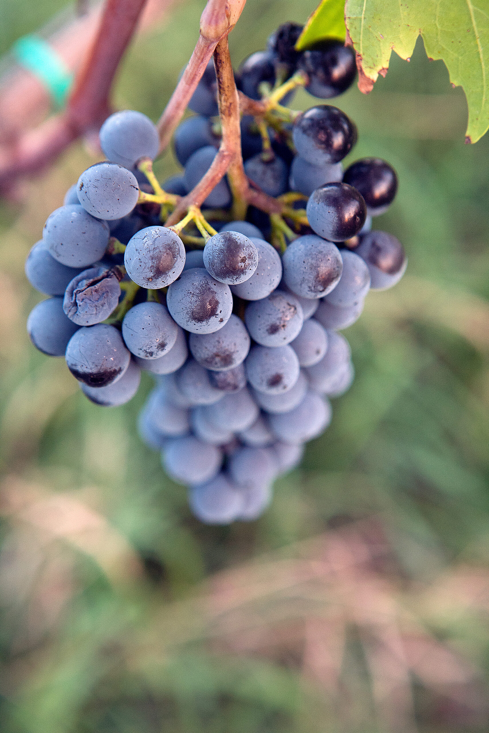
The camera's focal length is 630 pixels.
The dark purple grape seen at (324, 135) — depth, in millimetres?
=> The dark purple grape seen at (324, 135) is at a depth of 133 mm.
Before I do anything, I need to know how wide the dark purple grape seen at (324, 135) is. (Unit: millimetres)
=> The dark purple grape seen at (324, 135) has a width of 13 mm.
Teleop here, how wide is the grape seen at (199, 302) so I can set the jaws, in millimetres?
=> In reality, the grape seen at (199, 302) is 14 mm wide.
